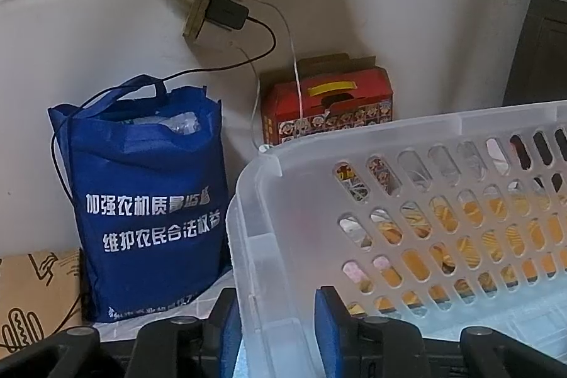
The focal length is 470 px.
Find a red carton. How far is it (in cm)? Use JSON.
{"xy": [347, 91], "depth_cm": 87.9}
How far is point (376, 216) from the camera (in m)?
0.227
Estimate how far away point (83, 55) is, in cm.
68.6
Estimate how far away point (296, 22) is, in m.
0.829
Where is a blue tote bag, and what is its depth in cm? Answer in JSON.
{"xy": [148, 187], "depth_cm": 66.5}
